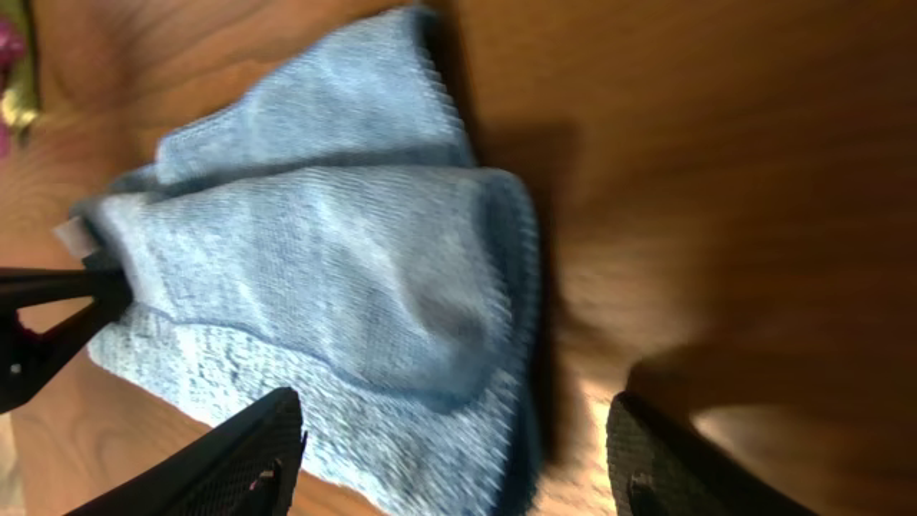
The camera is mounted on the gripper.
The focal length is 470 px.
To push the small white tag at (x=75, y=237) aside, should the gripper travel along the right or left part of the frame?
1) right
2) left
2

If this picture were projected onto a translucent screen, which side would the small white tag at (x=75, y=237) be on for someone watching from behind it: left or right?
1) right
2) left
1

